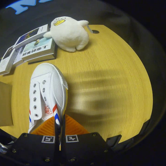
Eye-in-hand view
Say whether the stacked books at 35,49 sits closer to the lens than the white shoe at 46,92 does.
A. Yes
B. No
B
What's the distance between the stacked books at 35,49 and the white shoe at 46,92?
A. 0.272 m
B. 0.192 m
A
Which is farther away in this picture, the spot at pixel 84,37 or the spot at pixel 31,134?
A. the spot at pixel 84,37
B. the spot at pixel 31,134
A
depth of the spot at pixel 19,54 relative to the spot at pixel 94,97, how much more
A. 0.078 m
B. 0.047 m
A
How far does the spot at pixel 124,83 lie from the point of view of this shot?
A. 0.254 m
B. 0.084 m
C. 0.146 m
A
